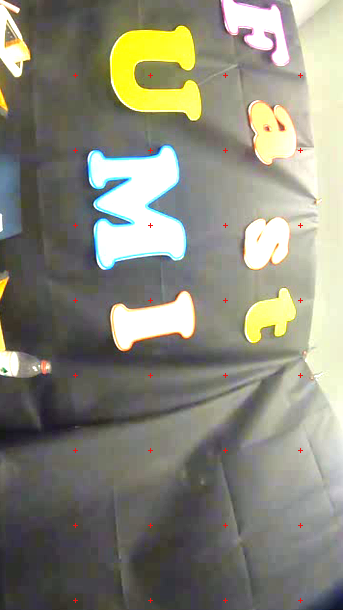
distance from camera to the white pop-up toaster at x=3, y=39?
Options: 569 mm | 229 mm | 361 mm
361 mm
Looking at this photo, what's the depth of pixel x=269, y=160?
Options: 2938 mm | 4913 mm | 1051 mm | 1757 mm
1051 mm
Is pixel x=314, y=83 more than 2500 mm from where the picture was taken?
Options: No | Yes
No
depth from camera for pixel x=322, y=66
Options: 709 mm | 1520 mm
1520 mm
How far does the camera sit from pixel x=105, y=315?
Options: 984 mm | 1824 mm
984 mm
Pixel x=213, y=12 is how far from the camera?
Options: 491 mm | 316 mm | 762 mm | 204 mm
762 mm
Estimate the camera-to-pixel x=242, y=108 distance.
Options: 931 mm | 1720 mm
931 mm
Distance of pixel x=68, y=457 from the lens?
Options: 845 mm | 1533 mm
845 mm
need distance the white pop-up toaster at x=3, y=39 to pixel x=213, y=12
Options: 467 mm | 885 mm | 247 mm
885 mm
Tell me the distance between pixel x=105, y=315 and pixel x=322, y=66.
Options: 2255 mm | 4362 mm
2255 mm
